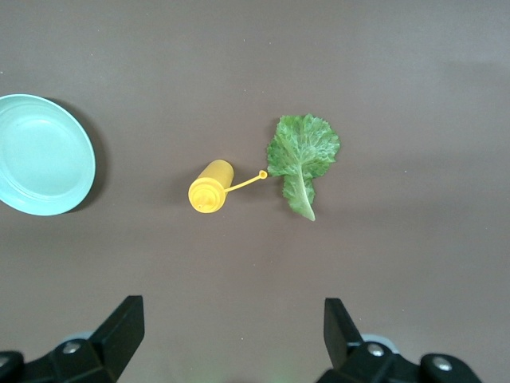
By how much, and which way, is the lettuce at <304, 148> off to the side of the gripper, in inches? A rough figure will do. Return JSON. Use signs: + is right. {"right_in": 4}
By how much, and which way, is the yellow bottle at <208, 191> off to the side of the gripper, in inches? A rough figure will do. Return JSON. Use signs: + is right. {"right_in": -2}
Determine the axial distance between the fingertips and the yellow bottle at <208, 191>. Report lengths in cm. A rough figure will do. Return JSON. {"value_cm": 22}
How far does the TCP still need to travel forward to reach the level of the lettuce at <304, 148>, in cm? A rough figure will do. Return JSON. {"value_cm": 35}
